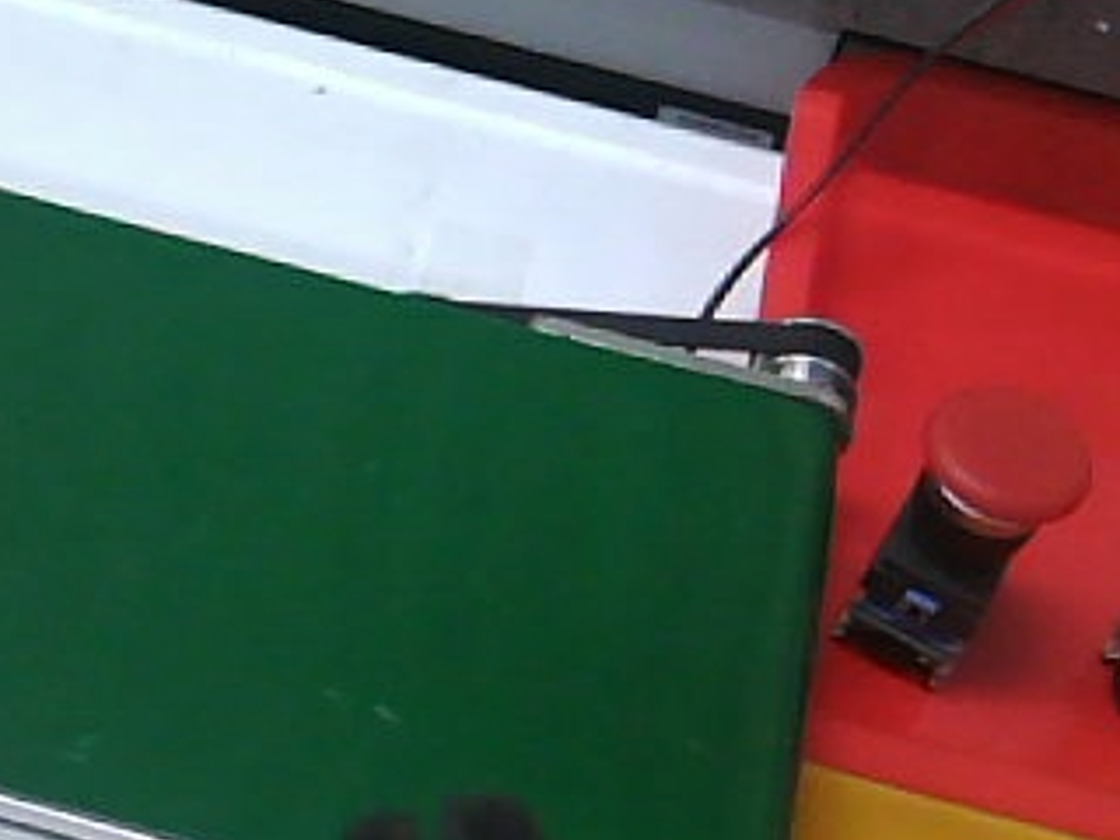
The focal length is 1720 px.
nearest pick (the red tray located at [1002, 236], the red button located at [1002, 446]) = The red button
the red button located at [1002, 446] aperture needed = 4 centimetres
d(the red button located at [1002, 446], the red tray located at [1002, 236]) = 17 centimetres
